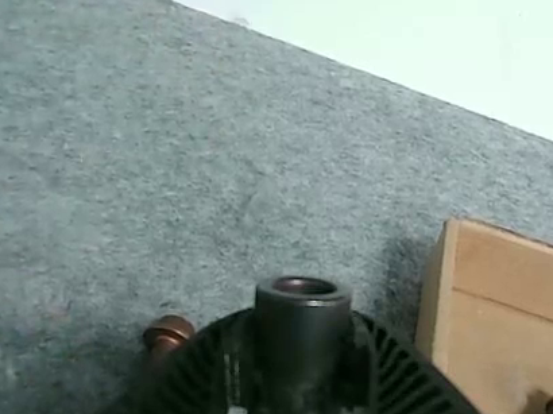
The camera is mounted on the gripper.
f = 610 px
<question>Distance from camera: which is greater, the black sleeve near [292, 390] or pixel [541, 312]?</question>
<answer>pixel [541, 312]</answer>
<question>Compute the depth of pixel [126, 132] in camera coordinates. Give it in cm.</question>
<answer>34.1</answer>
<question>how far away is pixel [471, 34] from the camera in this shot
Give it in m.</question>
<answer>0.416</answer>
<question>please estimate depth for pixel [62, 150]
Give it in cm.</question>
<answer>32.0</answer>
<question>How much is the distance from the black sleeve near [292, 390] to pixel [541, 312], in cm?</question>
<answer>21.1</answer>
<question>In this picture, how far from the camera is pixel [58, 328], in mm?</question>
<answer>238</answer>
